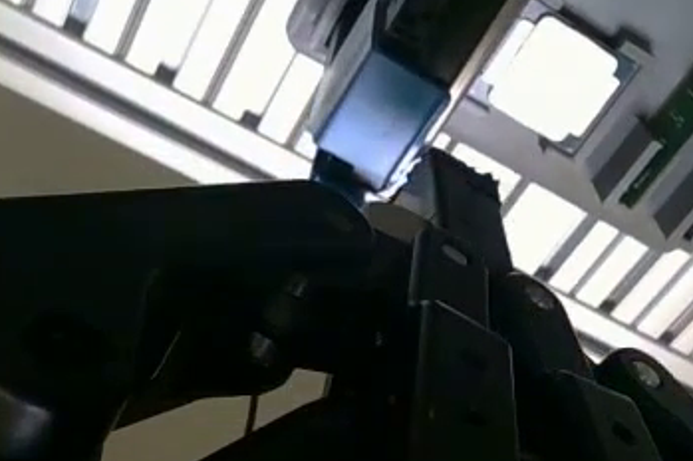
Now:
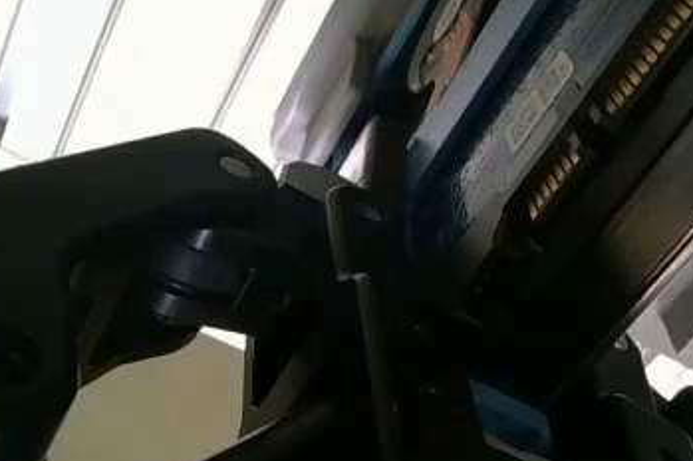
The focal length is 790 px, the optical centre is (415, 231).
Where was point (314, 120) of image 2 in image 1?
[320, 15]
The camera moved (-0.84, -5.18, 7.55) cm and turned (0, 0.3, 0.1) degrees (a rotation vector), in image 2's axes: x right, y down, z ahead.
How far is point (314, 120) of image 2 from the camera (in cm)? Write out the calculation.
Same point in image 1: (320, 15)
Lens distortion: small
Without the rotation = (320, 15) rotated by (0, -0.3, -0.1) degrees = (315, 15)
Parallax in y = 15 - 120 = -105 px
Pixels from centre = 15 - 231 = -216 px
Depth = (focal length * move down - pixels from centre * move ahead) / parallax = (790 * (-5.18) - (-216) * 7.55) / (-105) = (-4092.2 - (-1630.8)) / (-105) = -2461.4 / (-105) = 23.4 cm
